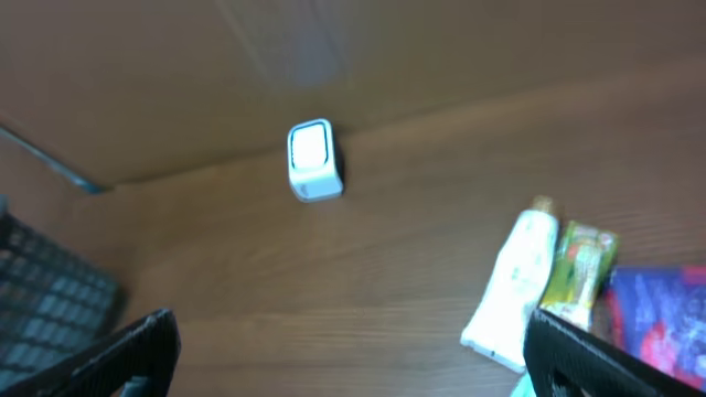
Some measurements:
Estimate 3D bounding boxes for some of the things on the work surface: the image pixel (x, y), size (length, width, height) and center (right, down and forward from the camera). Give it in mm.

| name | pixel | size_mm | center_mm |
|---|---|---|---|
| white plastic box | [314, 169] | [111, 97, 89] | [-64, -67, 671] |

